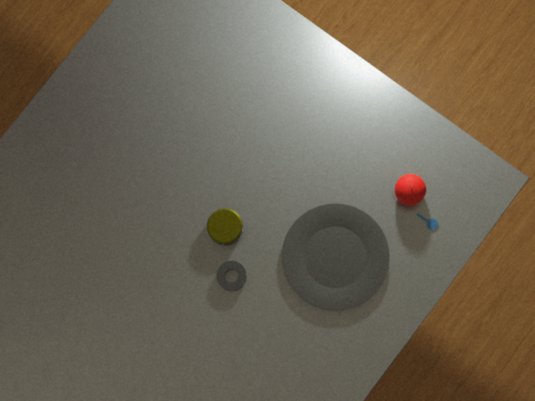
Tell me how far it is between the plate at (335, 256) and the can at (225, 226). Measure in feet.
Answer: 0.9
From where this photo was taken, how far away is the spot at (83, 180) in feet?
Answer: 8.7
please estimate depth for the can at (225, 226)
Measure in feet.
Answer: 8.5
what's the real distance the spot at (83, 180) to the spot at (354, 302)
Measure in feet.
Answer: 2.3
